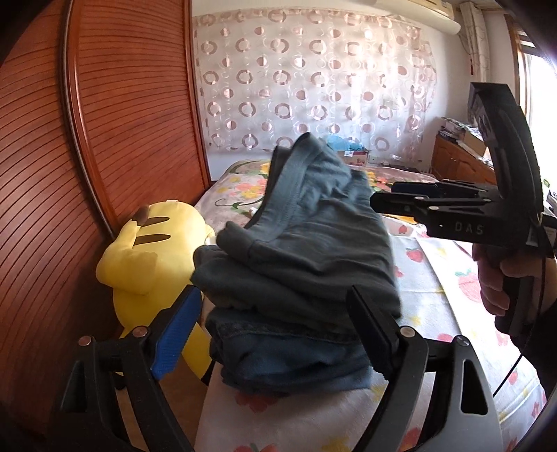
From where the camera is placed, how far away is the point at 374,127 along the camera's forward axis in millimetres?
1611

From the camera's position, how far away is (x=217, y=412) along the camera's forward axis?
0.476ft

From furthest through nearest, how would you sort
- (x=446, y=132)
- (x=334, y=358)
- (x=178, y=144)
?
(x=446, y=132)
(x=178, y=144)
(x=334, y=358)

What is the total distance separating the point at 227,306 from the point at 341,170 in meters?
0.198

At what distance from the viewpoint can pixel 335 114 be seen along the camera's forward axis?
160.9cm

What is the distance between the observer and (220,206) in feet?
2.756

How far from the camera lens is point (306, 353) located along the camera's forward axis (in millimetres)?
118

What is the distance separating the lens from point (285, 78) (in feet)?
4.744

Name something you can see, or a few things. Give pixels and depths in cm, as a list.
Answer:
- yellow plush toy (146, 264): 34.1 cm
- white flowered sheet (434, 288): 24.1 cm
- slatted wooden wardrobe (122, 104): 42.3 cm

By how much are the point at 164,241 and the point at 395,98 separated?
2028 millimetres

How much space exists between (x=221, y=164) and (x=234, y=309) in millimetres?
2060

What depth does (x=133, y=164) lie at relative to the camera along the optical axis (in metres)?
0.537

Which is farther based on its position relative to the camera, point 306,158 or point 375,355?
point 306,158

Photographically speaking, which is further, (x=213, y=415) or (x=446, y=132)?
(x=446, y=132)

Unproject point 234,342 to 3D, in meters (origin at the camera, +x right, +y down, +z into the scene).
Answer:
(-0.023, 0.064, 0.116)

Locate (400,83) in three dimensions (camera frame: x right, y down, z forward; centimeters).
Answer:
(110.8, -132.6, 129.1)

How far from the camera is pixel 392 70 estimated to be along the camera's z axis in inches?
48.73

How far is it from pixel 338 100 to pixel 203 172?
1321mm
